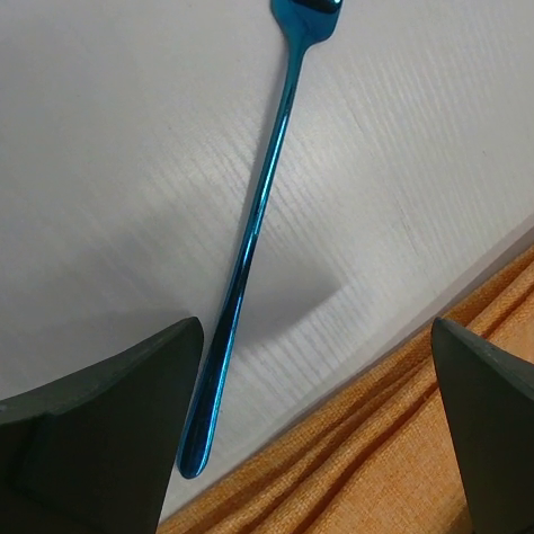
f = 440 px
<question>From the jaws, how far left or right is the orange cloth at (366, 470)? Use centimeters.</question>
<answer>With respect to the gripper tips, the lateral displacement of the orange cloth at (366, 470) is 2.1 cm right.</answer>
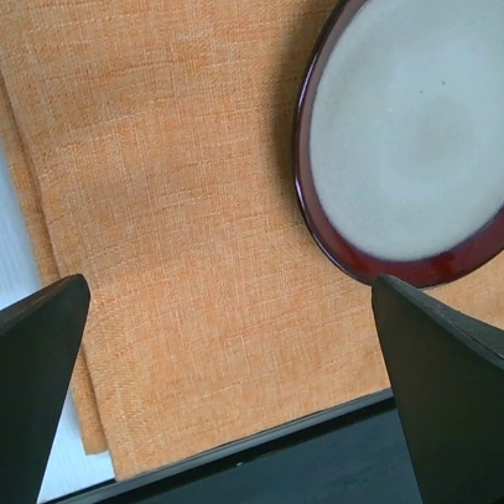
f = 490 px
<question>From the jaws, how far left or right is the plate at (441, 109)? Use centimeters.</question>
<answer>With respect to the gripper tips, the lateral displacement of the plate at (441, 109) is 11.9 cm right.</answer>
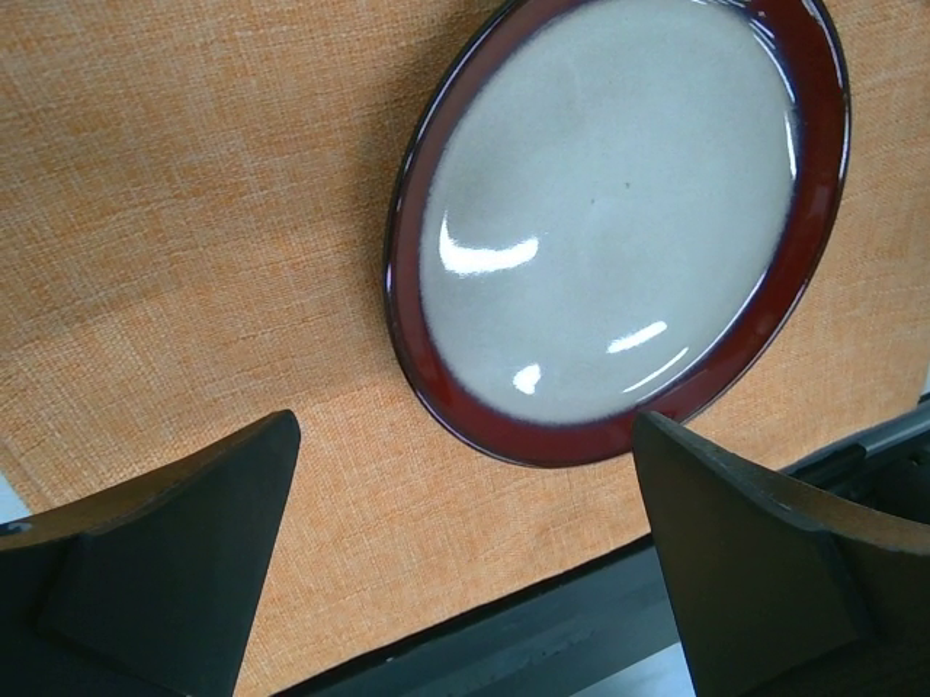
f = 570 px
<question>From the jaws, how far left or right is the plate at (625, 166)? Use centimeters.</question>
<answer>With respect to the gripper tips, the lateral displacement of the plate at (625, 166) is 5.9 cm right.</answer>
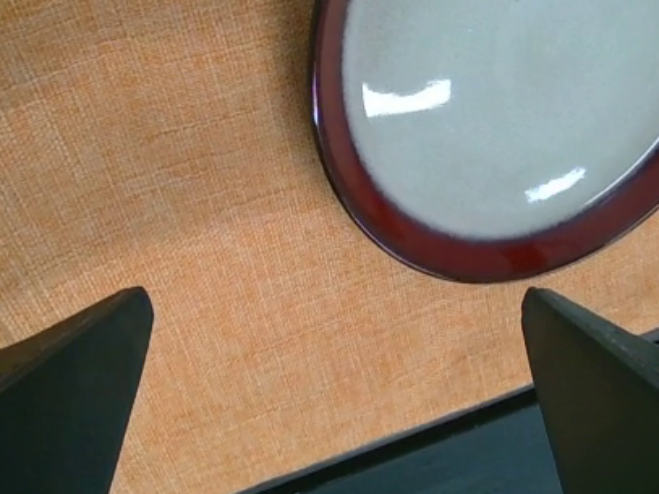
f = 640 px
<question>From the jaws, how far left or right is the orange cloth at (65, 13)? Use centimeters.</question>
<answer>With respect to the gripper tips, the lateral displacement of the orange cloth at (65, 13) is 8.0 cm left.</answer>
